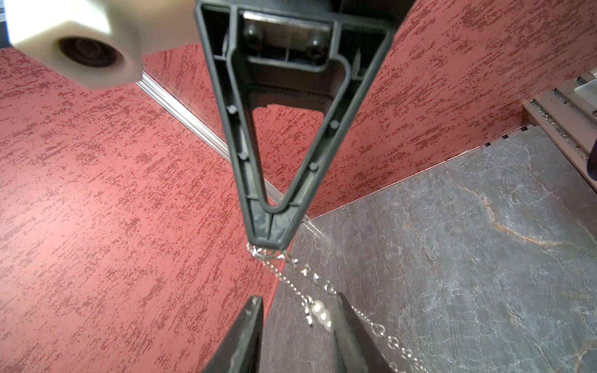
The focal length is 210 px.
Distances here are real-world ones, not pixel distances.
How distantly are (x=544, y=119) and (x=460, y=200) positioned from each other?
20.3 cm

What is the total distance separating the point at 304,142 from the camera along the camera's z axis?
2.232 ft

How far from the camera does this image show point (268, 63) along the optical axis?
0.073 meters

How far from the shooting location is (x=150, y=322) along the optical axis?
1.654ft

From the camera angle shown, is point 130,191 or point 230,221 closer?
point 130,191

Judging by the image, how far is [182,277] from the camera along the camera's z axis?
1.900 feet

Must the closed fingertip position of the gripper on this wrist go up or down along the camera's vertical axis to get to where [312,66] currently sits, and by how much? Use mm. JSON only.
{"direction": "up", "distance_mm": 90}

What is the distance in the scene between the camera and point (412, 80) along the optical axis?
478mm

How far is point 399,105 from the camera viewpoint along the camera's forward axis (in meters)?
0.520

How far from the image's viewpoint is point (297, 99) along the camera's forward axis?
92 mm

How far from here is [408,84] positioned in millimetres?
484

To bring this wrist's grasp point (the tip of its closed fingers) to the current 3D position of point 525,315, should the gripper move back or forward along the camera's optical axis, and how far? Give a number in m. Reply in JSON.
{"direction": "forward", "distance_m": 0.167}

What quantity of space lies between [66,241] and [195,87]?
0.497 meters

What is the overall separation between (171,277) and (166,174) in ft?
0.936

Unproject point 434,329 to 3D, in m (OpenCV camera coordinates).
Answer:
(0.212, 0.208, 0.322)

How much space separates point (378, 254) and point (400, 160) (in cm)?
27.8

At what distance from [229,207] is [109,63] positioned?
0.682m

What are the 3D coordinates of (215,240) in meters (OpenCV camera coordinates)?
(-0.259, 0.167, 0.673)

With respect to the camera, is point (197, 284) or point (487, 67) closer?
point (487, 67)

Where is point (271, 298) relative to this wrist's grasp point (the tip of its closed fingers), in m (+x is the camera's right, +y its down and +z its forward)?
(-0.086, 0.317, 0.632)

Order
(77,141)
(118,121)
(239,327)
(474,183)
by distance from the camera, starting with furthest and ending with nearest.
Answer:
1. (118,121)
2. (77,141)
3. (474,183)
4. (239,327)

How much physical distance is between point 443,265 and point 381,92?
1.240ft

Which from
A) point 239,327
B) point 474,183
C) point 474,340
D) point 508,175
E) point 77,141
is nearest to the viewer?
point 239,327

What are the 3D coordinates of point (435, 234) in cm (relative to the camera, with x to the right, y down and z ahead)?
(27.5, 9.2, 41.4)

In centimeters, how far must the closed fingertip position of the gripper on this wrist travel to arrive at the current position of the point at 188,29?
13.1

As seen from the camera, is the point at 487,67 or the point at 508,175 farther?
the point at 487,67

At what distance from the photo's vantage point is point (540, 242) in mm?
294
